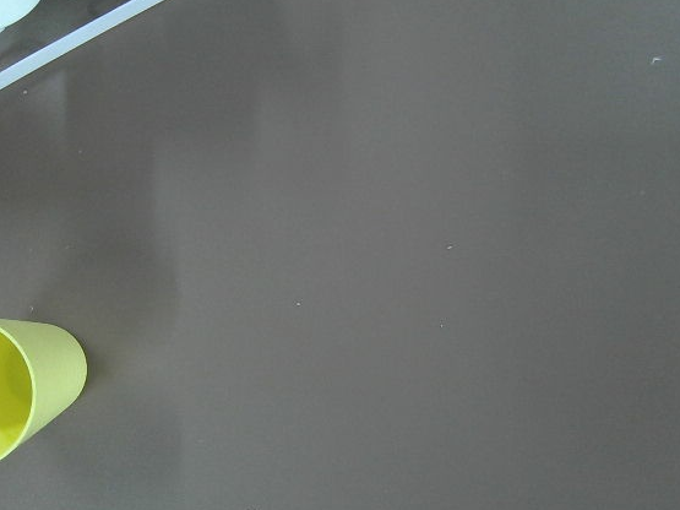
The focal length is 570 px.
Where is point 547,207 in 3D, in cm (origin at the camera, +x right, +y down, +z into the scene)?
(13.2, -3.0, 36.5)

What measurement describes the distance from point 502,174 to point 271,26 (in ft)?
0.581

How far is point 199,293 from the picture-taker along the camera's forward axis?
1.189 ft

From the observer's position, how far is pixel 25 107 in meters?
0.369

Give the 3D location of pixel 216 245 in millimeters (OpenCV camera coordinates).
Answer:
(-79, -6, 364)

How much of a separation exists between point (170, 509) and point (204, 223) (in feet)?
0.601

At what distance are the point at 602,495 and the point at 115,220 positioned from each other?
0.356 metres

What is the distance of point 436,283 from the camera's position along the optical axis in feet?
1.190

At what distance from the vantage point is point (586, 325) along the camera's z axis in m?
0.361

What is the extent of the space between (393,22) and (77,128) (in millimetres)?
215

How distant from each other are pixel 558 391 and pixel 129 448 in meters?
0.275

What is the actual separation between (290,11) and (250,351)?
22.0 centimetres

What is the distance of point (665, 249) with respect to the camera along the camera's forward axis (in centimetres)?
36.4

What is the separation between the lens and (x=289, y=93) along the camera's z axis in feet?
1.211

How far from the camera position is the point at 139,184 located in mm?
366

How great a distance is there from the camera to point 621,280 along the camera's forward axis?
1.190 feet

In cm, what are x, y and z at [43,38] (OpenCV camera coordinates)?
(-19.2, -14.0, 36.9)

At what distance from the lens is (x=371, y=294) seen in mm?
362
